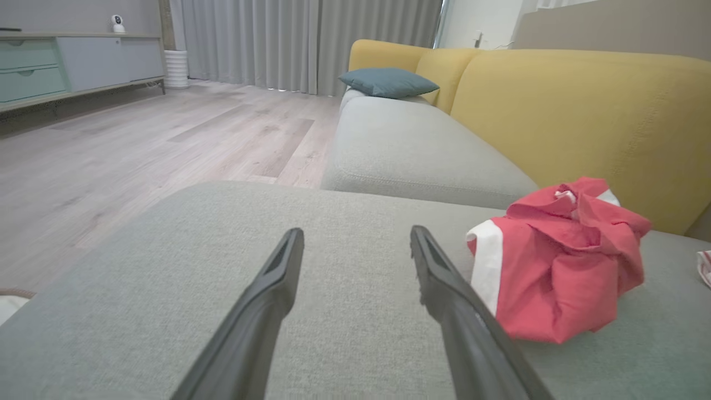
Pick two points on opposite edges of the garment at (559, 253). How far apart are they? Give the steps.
True size: about 12.7 cm
Edge pixels: (524, 196), (604, 325)
Apparent size = sqrt((604 - 524)^2 + (325 - 196)^2) = 152 px
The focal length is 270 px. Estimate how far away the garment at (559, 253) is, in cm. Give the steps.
Distance from the camera = focal length * true size / apparent size = 270 * 12.7 / 152 = 22.6 cm
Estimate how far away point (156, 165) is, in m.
1.265
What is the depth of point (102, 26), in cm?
209.9
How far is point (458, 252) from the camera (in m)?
0.325
